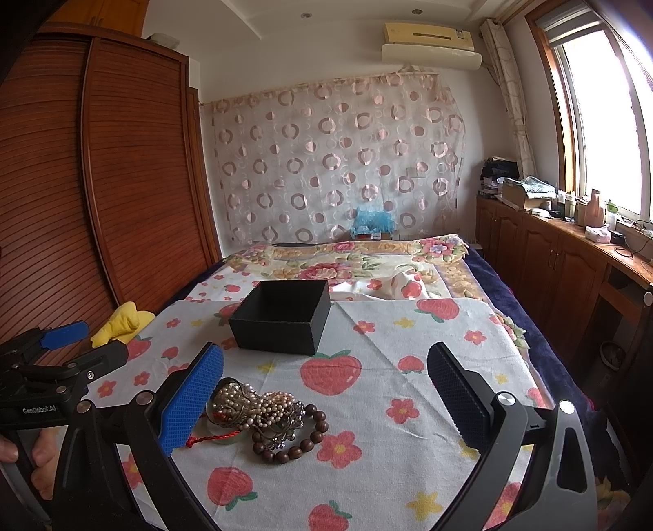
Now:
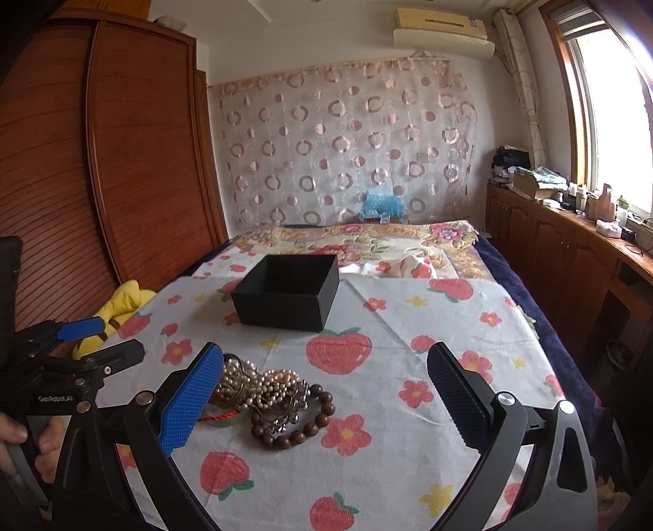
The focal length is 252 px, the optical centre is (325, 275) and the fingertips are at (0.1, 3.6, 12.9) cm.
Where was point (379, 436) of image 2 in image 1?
[368, 450]
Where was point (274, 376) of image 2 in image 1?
[271, 398]
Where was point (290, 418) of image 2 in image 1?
[287, 435]
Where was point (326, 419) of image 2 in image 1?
[320, 436]
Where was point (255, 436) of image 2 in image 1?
[256, 453]
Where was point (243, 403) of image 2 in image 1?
[244, 423]
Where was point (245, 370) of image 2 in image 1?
[244, 393]
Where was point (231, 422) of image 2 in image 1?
[233, 440]
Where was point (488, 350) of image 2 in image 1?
[471, 368]
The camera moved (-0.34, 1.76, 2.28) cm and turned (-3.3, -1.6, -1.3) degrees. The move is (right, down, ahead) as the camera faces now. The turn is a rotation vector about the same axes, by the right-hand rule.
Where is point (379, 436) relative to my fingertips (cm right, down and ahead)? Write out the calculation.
In image 1: (368, 450)
Lens distortion: too large to triangulate
Depth by eye: about 18.8 cm
Right of the camera: about 4.8 cm
Down from the camera: about 14.3 cm
Offset = (right, down, depth) - fingertips = (4.8, 14.3, 18.8) - (0.1, 3.6, 12.9) = (4.7, 10.7, 5.9) cm
Is that point where the fingertips would close? no
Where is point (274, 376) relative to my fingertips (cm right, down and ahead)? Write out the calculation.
In image 1: (271, 398)
Lens distortion: too large to triangulate
Depth by eye: about 23.7 cm
Right of the camera: about -5.2 cm
Down from the camera: about 10.2 cm
Offset = (right, down, depth) - fingertips = (-5.2, 10.2, 23.7) - (0.1, 3.6, 12.9) = (-5.3, 6.6, 10.8) cm
Is that point where the fingertips would close? no
